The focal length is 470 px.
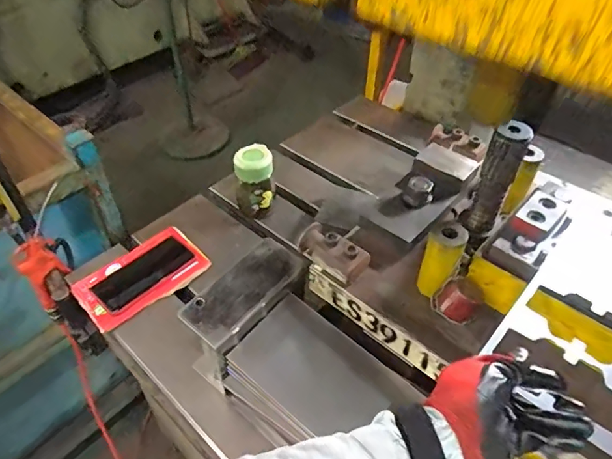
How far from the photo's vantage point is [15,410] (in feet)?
4.263

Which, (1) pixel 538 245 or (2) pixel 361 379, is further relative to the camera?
(2) pixel 361 379

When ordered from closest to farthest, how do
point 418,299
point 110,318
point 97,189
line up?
point 418,299, point 110,318, point 97,189

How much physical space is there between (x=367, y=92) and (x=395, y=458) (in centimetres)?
114.5

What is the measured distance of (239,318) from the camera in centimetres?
56.4

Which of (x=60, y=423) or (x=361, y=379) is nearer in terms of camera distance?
(x=361, y=379)

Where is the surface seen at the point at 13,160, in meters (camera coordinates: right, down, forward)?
(-0.696, -0.164, 1.083)

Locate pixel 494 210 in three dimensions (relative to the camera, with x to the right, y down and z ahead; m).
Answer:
(0.232, -0.024, 0.591)

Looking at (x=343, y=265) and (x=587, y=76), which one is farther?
(x=343, y=265)

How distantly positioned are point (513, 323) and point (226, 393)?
1.211 feet

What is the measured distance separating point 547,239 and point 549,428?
0.726 feet

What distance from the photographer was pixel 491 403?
0.367 m

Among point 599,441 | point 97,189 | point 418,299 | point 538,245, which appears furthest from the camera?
point 97,189

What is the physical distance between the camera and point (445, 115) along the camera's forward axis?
107.2 cm

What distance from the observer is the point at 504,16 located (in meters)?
0.174

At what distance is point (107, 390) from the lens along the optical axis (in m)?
1.534

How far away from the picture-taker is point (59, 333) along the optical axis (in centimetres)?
118.9

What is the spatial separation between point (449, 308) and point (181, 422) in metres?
0.442

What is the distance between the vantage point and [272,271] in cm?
60.6

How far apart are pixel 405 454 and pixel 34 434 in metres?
1.423

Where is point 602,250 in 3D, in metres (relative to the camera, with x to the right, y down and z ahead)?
(0.324, 0.023, 0.532)

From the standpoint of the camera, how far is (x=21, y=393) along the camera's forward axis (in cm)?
128.7

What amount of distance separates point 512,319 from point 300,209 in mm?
479
